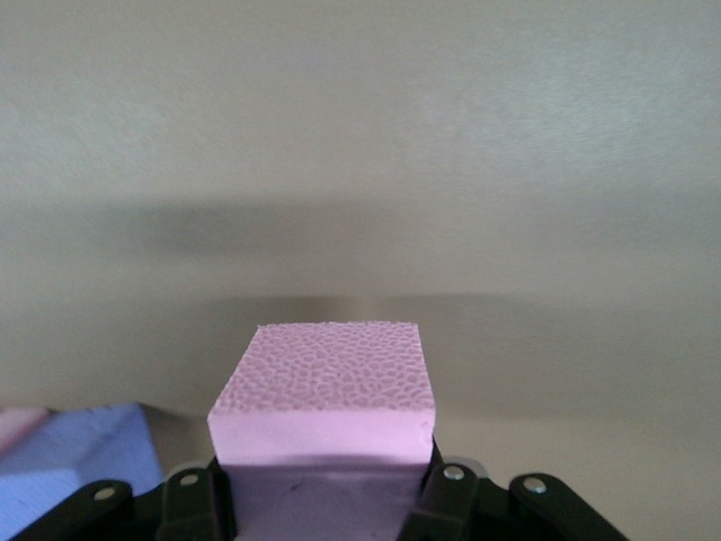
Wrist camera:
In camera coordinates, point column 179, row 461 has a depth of 27 centimeters.
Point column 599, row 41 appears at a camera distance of 21 centimeters.
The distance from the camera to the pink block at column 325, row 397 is 12 centimeters.
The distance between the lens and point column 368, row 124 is 22 centimeters.
